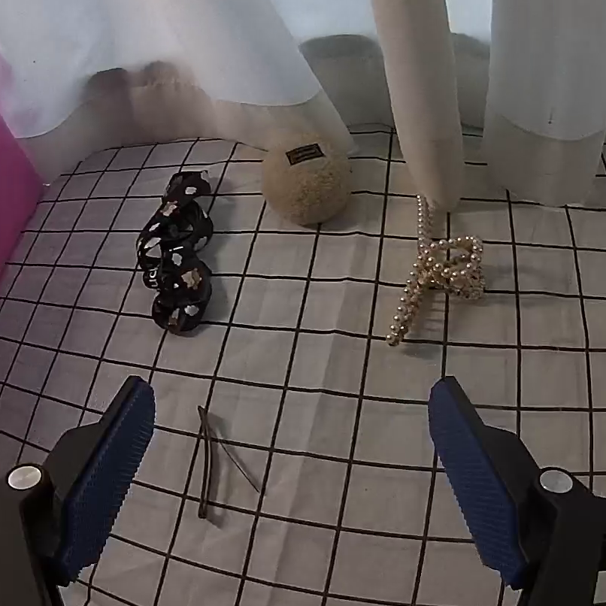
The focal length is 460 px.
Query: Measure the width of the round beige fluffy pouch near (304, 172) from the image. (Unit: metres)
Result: That'd be about 0.062 m.
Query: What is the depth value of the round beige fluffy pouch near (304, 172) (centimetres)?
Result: It's 31.2 cm away.
